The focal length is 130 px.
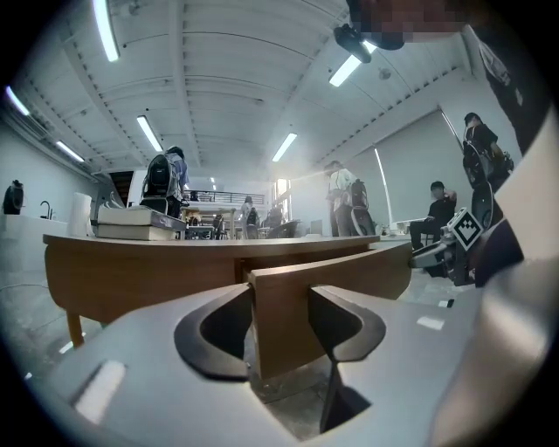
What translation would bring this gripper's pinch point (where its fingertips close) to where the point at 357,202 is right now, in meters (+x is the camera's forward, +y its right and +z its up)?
(1.468, 1.031, 0.295)

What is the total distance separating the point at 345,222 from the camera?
1.657 m

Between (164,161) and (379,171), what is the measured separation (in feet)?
12.871

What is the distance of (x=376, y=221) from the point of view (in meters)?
2.692

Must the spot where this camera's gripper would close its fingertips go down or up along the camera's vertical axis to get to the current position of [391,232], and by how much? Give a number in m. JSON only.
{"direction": "down", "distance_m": 0.205}

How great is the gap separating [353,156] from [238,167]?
146.79 inches

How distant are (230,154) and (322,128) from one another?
2725mm

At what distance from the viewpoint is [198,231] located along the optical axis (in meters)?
3.499

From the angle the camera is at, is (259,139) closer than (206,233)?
Yes

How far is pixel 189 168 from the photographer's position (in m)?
3.741

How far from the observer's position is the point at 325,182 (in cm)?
414.6

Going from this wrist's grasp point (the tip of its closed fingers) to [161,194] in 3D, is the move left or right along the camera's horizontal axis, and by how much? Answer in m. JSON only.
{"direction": "left", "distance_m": 1.220}

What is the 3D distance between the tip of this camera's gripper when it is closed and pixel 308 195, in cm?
506.0

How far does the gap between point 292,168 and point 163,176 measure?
427.4cm

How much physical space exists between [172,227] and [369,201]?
363.2 cm

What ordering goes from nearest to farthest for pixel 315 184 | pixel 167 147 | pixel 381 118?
pixel 381 118
pixel 167 147
pixel 315 184

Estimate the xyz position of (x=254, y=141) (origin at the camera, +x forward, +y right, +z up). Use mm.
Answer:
(3190, -641, 2102)

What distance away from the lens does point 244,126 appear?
8.529 ft

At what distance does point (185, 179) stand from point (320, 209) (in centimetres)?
399.6

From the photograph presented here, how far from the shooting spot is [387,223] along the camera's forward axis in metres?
2.435

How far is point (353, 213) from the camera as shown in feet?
5.009

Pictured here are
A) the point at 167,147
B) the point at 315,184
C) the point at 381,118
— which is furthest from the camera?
the point at 315,184

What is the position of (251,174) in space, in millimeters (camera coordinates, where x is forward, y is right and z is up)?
(4760, -1037, 1746)

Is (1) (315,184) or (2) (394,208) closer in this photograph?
(2) (394,208)

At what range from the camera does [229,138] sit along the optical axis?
2953 mm

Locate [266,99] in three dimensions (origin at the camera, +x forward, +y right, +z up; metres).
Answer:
(1.951, -0.221, 2.256)
